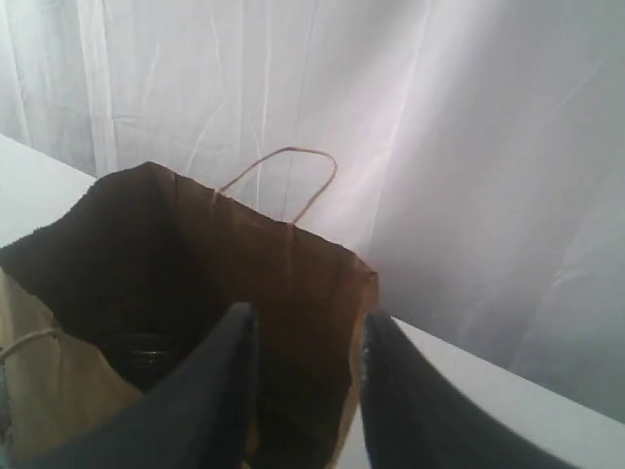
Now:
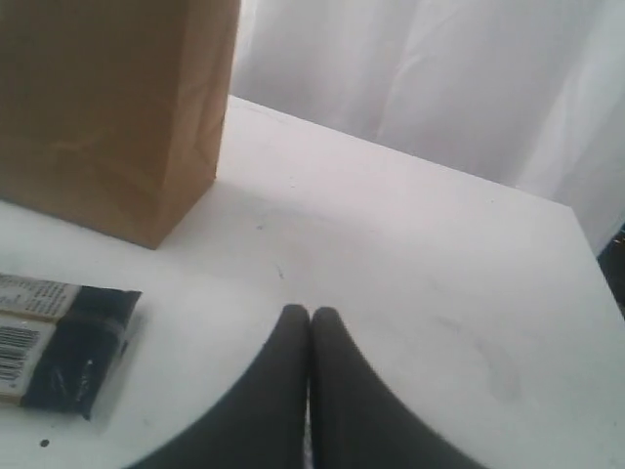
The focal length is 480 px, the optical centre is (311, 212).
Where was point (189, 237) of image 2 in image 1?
out of view
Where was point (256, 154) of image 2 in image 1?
hidden
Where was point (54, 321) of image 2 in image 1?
out of view
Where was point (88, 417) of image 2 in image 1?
out of view
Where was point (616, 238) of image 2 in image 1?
out of view
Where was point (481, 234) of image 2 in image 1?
out of view
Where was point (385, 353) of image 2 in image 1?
out of view
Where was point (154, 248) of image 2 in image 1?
out of view
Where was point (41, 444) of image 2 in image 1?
out of view
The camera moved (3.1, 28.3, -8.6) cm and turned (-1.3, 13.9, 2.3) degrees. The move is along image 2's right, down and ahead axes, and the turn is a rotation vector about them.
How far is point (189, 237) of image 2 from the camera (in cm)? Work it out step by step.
Same point in image 1: out of view, so can't triangulate
Estimated depth ≈ 43.5 cm
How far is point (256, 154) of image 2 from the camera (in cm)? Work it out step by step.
Same point in image 1: hidden, so can't triangulate
Estimated depth ≈ 60.7 cm
